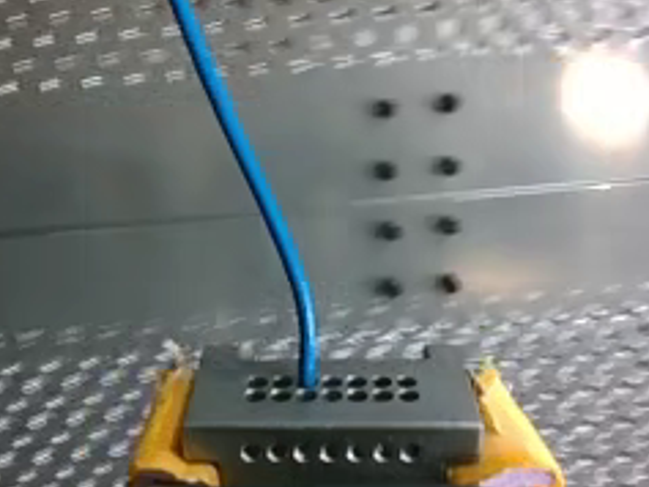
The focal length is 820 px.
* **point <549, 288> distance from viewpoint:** 426 millimeters
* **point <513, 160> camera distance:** 412 millimeters
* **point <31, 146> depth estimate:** 403 millimeters
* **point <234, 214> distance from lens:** 414 millimeters
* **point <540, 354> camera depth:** 433 millimeters
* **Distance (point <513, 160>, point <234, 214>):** 142 millimeters
